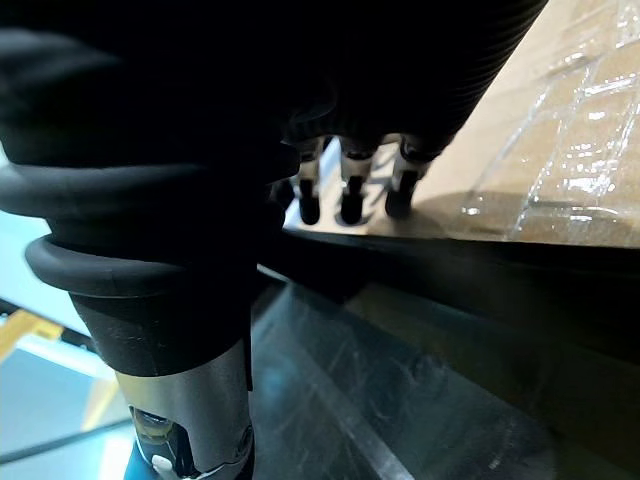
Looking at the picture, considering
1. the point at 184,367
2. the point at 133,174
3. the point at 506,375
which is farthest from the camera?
the point at 506,375

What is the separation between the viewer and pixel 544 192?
10.2 centimetres

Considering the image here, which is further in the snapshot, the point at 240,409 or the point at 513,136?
the point at 513,136

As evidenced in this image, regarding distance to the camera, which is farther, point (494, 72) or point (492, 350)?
point (492, 350)

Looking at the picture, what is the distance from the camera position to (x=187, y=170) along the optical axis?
1.94 inches

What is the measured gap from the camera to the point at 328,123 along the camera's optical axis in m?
0.076

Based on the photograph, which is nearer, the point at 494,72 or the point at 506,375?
the point at 494,72

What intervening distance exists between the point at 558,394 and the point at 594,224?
4.9cm

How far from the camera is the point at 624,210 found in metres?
0.080

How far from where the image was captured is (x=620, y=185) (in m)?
0.085

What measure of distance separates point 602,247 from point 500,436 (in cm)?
6.6

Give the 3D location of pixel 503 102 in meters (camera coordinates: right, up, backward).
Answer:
(0.085, 0.066, -0.135)

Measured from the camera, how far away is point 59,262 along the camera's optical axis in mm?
54

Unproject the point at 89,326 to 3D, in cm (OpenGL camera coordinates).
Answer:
(-4.9, -1.7, -6.6)

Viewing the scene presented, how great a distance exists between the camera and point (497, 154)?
0.411 ft

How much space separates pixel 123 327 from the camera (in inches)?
2.47

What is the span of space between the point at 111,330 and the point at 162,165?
0.128ft

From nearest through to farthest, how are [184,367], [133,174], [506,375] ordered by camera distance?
[133,174]
[184,367]
[506,375]

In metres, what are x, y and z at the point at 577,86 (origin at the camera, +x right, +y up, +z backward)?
(0.097, 0.061, -0.110)

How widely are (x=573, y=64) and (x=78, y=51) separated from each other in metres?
0.159

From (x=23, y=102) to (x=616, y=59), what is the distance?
0.533 feet

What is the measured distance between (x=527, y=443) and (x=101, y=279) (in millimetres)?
120

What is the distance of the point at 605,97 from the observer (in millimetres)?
100
